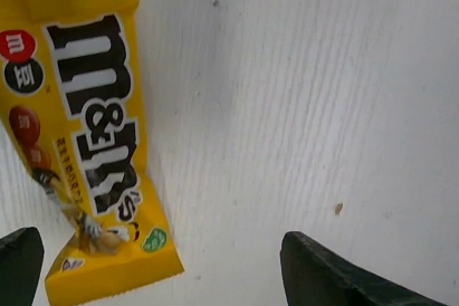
1. From fingertips to the yellow candy bar wrapper at (53,53), what's the distance? (Unit: m) No need to be exact.
roughly 0.07 meters
2. What's the distance between the gripper's fingertips and the red round badge at (16,46)? (Unit: m) No need to be exact.
roughly 0.08 meters
